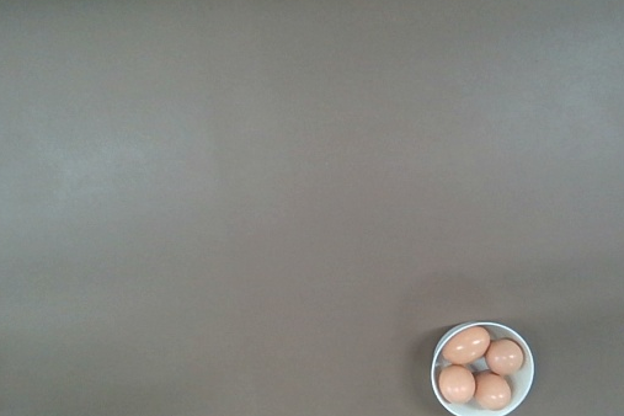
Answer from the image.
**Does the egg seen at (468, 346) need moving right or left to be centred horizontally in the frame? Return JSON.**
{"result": "left"}

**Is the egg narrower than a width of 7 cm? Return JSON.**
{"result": true}

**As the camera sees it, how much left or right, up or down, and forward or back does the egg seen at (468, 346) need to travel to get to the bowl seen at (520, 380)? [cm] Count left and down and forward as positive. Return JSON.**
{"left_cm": -6.3, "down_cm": 4.2, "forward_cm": 0.9}

